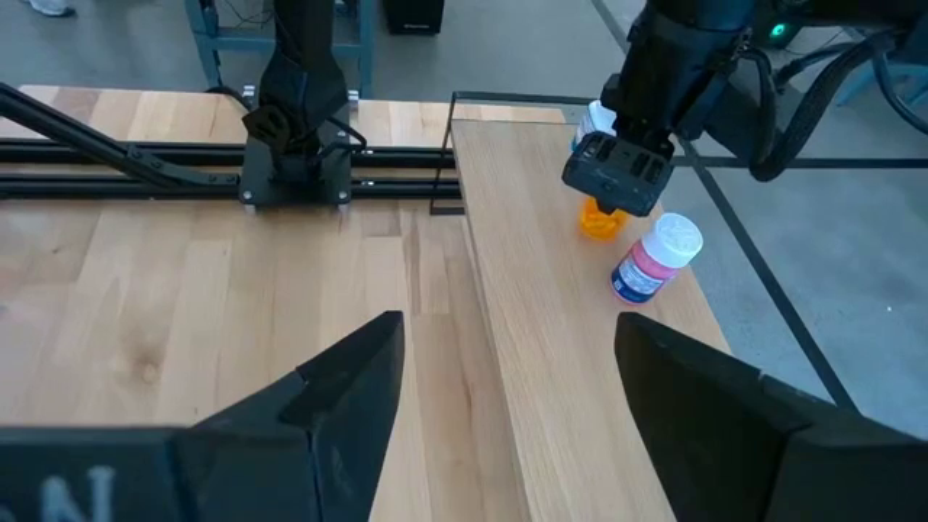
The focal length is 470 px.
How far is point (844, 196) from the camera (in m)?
1.962
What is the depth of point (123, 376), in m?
0.422
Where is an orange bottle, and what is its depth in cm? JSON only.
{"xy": [601, 225], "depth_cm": 40.3}
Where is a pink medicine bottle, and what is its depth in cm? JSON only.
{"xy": [661, 253], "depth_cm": 33.8}
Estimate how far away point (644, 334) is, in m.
0.091
